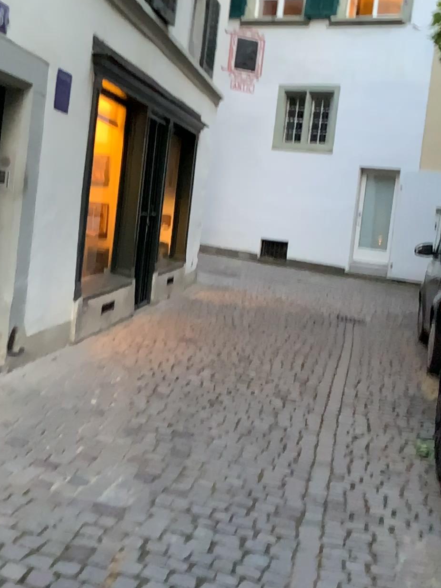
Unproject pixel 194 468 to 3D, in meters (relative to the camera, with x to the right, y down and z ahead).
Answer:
(-0.13, 0.85, 3.75)

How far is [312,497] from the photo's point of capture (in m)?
3.60

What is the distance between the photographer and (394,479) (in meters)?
3.93

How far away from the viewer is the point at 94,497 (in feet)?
10.6

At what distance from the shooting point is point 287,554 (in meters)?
2.98

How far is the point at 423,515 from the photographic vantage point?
138 inches

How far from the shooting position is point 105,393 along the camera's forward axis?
15.8 ft

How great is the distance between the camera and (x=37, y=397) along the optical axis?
4.54m

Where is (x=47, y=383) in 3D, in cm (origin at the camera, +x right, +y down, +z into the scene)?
(-110, 57, 487)

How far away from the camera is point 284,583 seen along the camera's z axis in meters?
2.76

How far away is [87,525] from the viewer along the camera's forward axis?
2.96 meters
